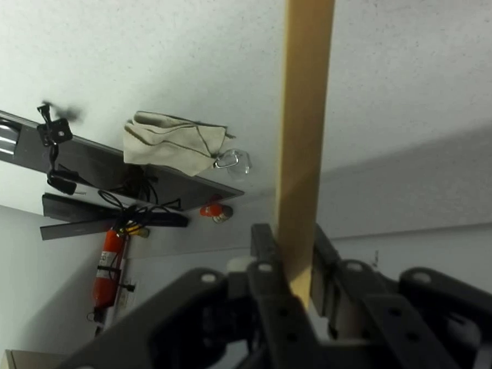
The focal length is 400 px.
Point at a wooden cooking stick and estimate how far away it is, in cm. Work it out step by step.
Pixel: (304, 86)
Endpoints: (279, 151), (321, 154)
Size in pixels = √((321 − 279)² + (154 − 151)²) = 42 px
Real size ≈ 1.4 cm
Depth = focal length × real size / size in pixels = 400 × 1.4 / 42 = 13.3 cm
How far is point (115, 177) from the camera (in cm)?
90.2
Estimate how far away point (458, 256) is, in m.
0.483
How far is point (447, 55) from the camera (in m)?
0.356
